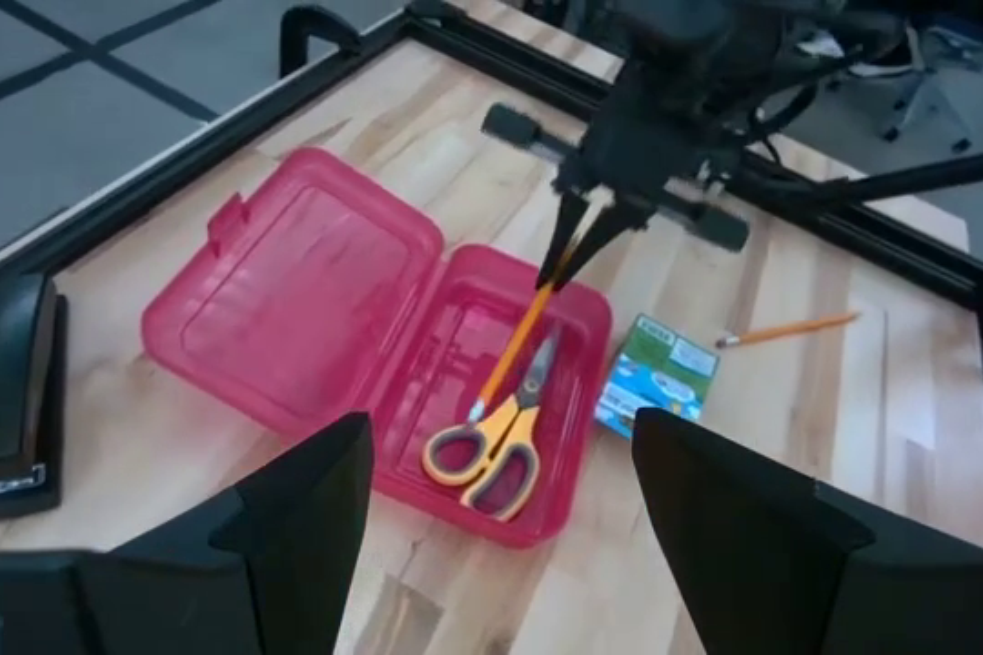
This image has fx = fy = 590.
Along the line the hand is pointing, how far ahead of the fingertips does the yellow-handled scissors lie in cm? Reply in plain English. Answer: Looking down the gripper's axis, the fingertips are behind the yellow-handled scissors by 26.7 cm.
